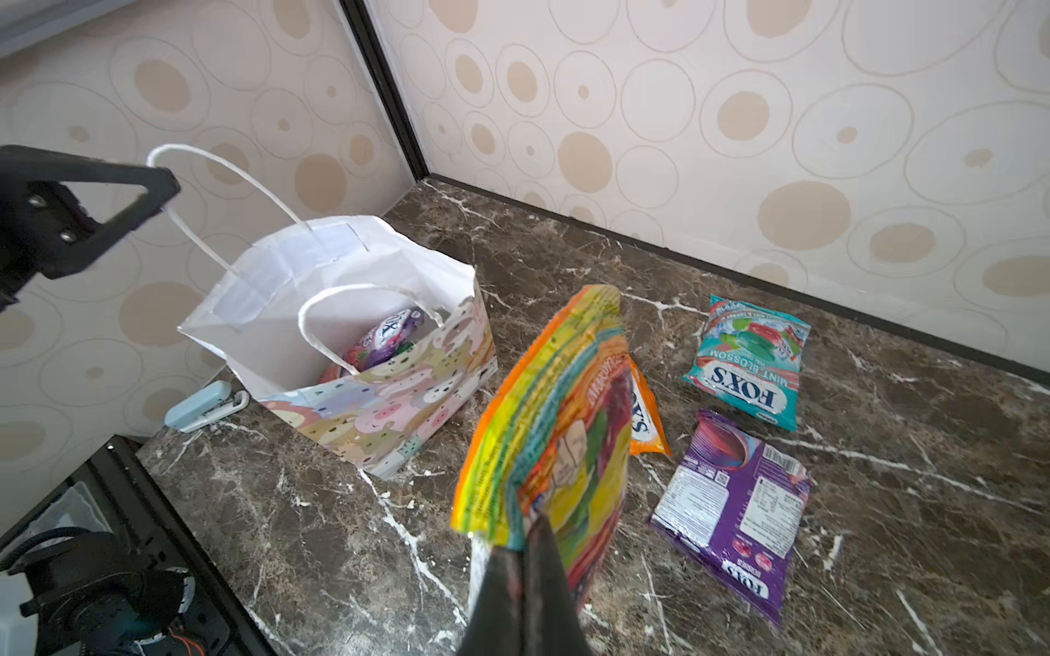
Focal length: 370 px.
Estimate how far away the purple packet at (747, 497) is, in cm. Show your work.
True size ≈ 14.4 cm
Edges: (713, 574), (771, 445)
Apparent size = √((771 − 713)² + (574 − 445)²) = 141 px
Depth = focal length × true size / apparent size = 370 × 14.4 / 141 = 37.8 cm
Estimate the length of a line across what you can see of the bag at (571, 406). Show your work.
True size ≈ 8.0 cm
Edges: (519, 550), (615, 288)
Apparent size = √((615 − 519)² + (550 − 288)²) = 279 px
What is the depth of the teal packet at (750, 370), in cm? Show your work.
True size ≈ 14.0 cm
Edges: (737, 408), (772, 310)
Apparent size = √((772 − 737)² + (408 − 310)²) = 104 px
Depth = focal length × true size / apparent size = 370 × 14.0 / 104 = 49.8 cm
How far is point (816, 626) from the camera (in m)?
0.353
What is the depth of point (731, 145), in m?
0.492
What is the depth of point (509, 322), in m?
0.602
